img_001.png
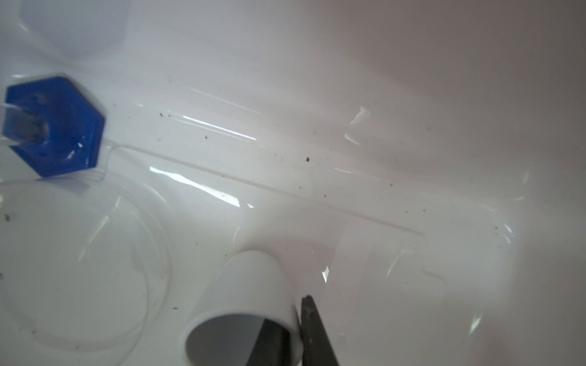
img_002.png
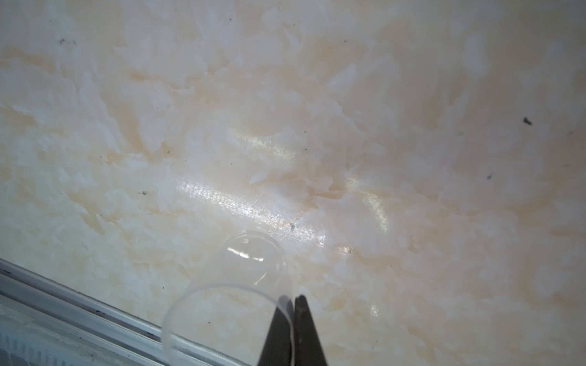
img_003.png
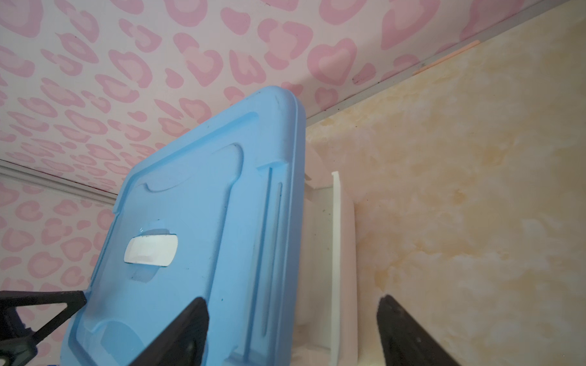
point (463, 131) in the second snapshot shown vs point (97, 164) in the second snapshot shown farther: point (97, 164) in the second snapshot shown
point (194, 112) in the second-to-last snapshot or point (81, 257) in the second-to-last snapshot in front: point (194, 112) in the second-to-last snapshot
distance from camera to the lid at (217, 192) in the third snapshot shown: 16.6 cm
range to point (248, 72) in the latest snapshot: 35.2 cm
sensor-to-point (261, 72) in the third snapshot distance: 35.1 cm
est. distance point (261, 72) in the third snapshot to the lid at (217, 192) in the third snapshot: 25.4 cm
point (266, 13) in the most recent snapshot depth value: 27.8 cm
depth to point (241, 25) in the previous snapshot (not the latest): 16.0 cm
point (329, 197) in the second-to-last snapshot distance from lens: 18.3 cm
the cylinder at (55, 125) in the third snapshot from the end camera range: 9.3 cm
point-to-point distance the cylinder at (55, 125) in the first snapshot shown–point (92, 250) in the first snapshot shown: 5.7 cm
